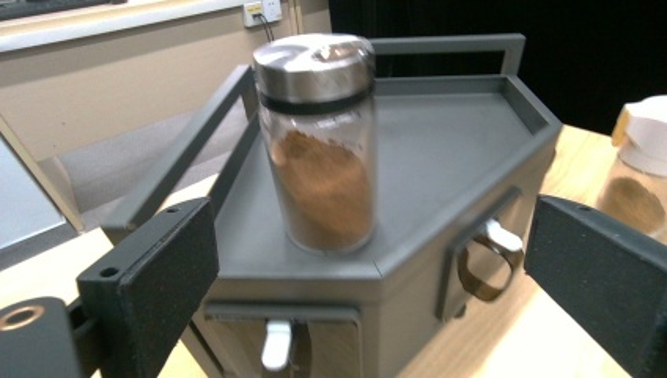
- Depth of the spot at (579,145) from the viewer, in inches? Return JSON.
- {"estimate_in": 18.1}
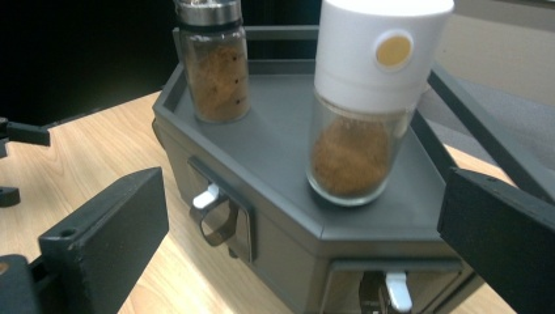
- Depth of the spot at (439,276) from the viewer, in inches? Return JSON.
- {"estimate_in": 6.8}
